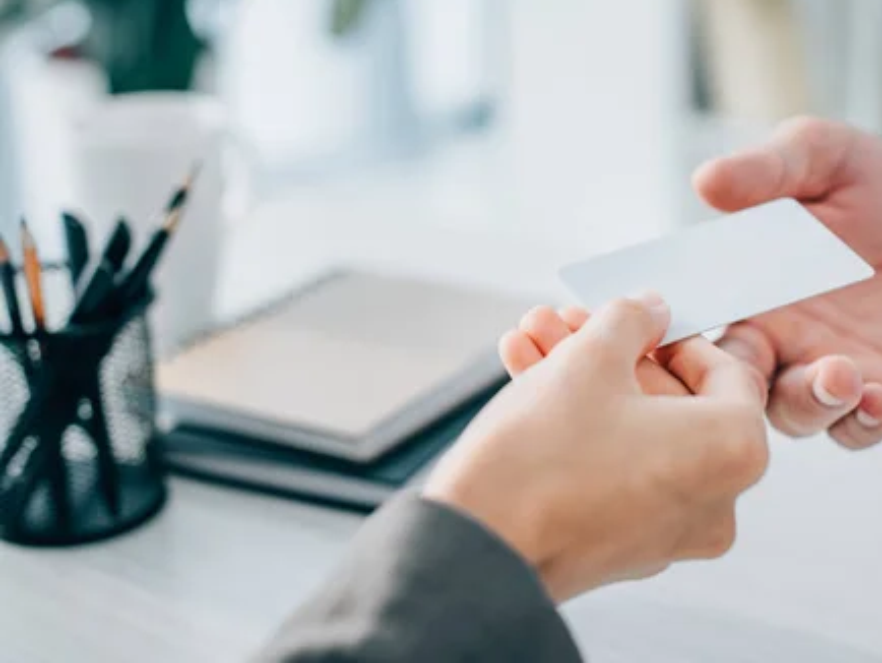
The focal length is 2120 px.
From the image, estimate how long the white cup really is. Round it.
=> 0.12 m
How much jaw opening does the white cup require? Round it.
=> 0.07 m
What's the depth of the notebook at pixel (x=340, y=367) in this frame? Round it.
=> 0.97 m
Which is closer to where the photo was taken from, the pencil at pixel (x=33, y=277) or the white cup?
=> the pencil
